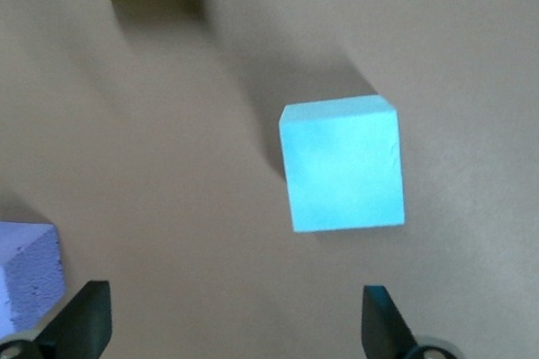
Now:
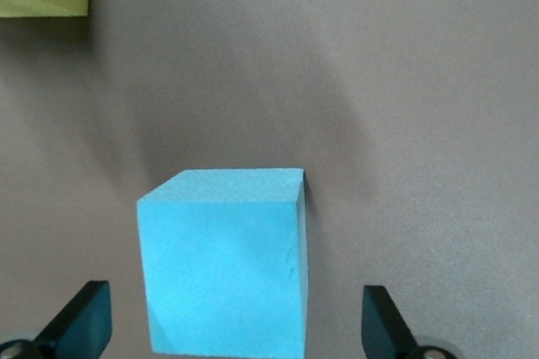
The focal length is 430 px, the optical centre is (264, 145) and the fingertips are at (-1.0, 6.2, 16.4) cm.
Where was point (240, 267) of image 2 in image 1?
[357, 162]
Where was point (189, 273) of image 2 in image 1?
[320, 171]
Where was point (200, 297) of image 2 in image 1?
[328, 187]
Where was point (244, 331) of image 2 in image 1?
[361, 208]
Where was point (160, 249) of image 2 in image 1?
[298, 155]
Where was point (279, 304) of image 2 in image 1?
[387, 186]
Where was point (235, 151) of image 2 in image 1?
[325, 88]
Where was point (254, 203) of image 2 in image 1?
[366, 117]
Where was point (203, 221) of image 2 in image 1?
[329, 132]
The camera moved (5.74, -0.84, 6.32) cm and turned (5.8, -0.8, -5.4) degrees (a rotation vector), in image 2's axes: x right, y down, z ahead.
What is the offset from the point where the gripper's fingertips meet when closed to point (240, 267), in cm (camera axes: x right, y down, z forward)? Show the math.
Same point in image 1: (357, 162)
Lens distortion: small
With the camera's turn undone = (357, 162) rotated by (-5.8, 0.8, 5.4) degrees = (360, 215)
Parallax in x = 360 − 240 = 120 px
Pixels from centre = 360 − 264 = 96 px
Depth = (focal length × move right − pixels from centre × move ahead) / parallax = (430 × 5.74 − 96 × 6.32) / 120 = (2468.2 − 606.72) / 120 = 1861.48 / 120 = 15.5 cm
Right of the camera = (x − centre x) × depth / focal length = (240 − 264) × 15.5 / 430 = -0.9 cm
Down from the camera = (y − centre y) × depth / focal length = (267 − 145) × 15.5 / 430 = 4.4 cm
From the fingertips = (right, down, depth) − fingertips = (-0.9, 4.4, 15.5) − (-1.0, 6.2, 16.4) = (0.1, -1.8, -0.9) cm
Between the fingers? no
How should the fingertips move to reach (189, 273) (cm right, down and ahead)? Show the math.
Same point in image 1: (320, 171)
Lens distortion: small
With the camera's turn undone = (320, 171) rotated by (-5.8, 0.8, 5.4) degrees = (322, 221)
Parallax in x = 322 − 189 = 133 px
Pixels from centre = 322 − 264 = 58 px
Depth = (focal length × move right − pixels from centre × move ahead) / parallax = (430 × 5.74 − 58 × 6.32) / 133 = (2468.2 − 366.56) / 133 = 2101.64 / 133 = 15.8 cm
Right of the camera = (x − centre x) × depth / focal length = (189 − 264) × 15.8 / 430 = -2.8 cm
Down from the camera = (y − centre y) × depth / focal length = (273 − 145) × 15.8 / 430 = 4.7 cm
From the fingertips = (right, down, depth) − fingertips = (-2.8, 4.7, 15.8) − (-1.0, 6.2, 16.4) = (-1.8, -1.5, -0.6) cm
Between the fingers? maybe
